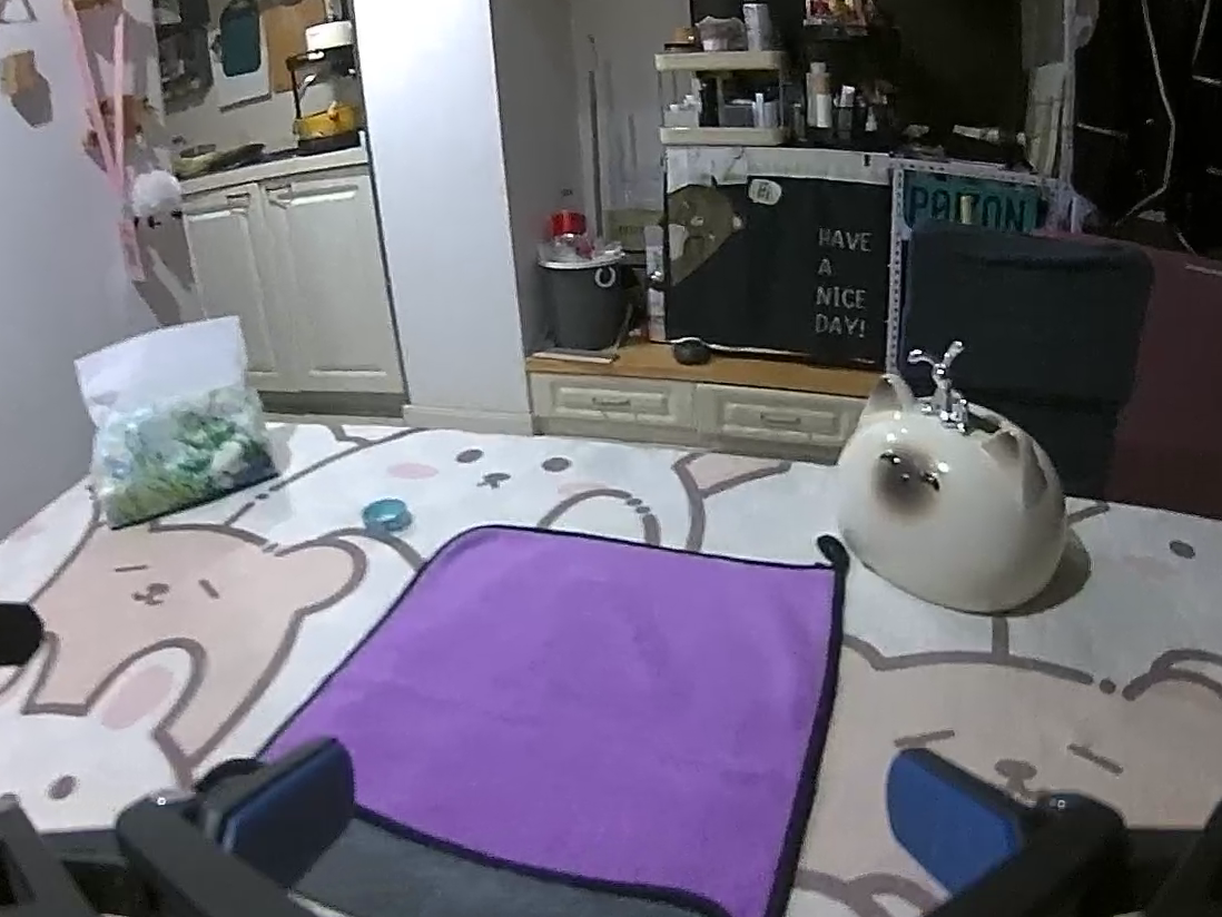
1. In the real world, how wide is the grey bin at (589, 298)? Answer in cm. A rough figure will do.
24 cm
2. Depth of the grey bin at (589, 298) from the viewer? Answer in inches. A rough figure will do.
90 in
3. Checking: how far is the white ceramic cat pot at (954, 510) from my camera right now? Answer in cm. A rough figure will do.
49 cm
